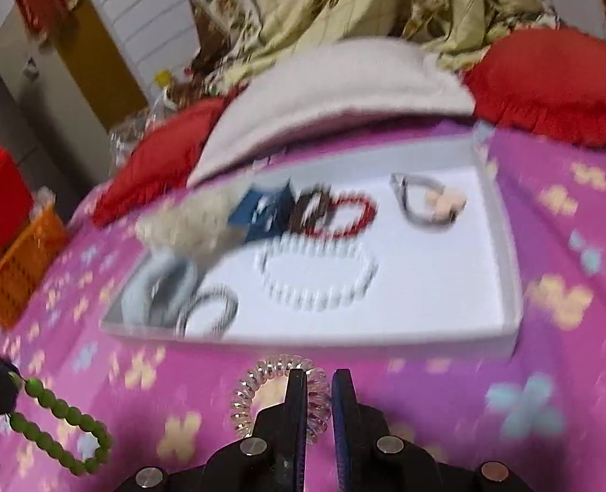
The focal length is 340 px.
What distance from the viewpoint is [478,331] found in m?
0.137

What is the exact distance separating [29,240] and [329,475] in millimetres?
722

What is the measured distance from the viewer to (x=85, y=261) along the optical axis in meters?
0.523

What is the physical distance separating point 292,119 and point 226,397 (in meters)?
0.352

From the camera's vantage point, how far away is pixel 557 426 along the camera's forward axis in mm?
107

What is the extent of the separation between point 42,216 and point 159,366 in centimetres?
56.5

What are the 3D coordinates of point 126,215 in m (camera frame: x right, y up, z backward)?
(-0.345, 0.070, -0.597)

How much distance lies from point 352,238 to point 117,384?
0.242 m

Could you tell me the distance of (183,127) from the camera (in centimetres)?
58.2

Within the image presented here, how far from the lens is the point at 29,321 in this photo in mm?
463

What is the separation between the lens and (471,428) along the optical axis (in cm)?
12.9

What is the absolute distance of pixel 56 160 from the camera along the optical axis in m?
1.412

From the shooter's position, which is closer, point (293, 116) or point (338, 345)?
point (338, 345)

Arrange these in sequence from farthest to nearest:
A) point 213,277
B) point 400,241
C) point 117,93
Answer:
point 117,93 > point 213,277 > point 400,241

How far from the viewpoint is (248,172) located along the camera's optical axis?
481 mm

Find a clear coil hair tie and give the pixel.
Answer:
[278, 390]

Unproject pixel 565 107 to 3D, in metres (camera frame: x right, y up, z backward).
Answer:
(0.289, 0.170, -0.270)

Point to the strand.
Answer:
(60, 426)

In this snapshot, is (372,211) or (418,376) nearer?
(418,376)
